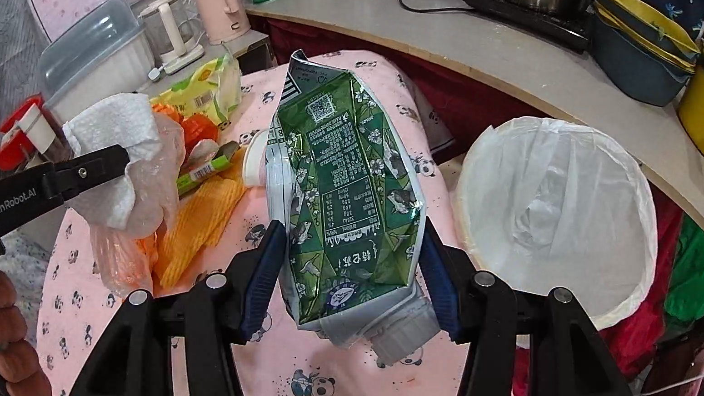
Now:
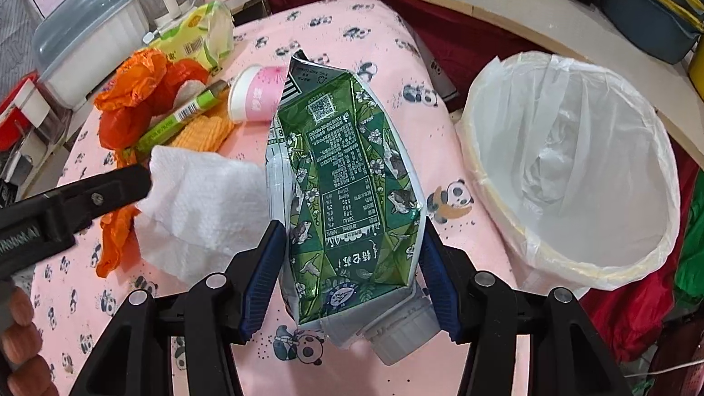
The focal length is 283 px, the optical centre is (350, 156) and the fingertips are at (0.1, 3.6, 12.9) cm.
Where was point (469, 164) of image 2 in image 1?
[460, 235]
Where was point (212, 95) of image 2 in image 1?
[226, 158]
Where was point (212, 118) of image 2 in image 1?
[226, 180]
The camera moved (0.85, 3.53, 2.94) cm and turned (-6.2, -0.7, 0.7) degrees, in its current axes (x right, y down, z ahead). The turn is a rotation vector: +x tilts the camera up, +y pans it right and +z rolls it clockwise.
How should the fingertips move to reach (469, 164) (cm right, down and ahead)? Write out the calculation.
Same point in image 1: (460, 235)
Lens distortion: too large to triangulate
Depth by eye ≈ 19.4 cm
Right of the camera ≈ 8.7 cm
Down from the camera ≈ 0.6 cm
From the fingertips = (right, down, depth) - fingertips = (8.7, 0.6, 19.4) - (0.1, 3.6, 12.9) = (8.6, -3.0, 6.5) cm
Would closing now pinch that exact spot? no
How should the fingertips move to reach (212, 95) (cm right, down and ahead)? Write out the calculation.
Same point in image 1: (226, 158)
Lens distortion: too large to triangulate
Depth by eye ≈ 25.5 cm
Right of the camera ≈ -13.9 cm
Down from the camera ≈ -6.1 cm
From the fingertips = (right, down, depth) - fingertips = (-13.9, -6.1, 25.5) - (0.1, 3.6, 12.9) = (-14.0, -9.7, 12.6) cm
Would closing now pinch that exact spot? no
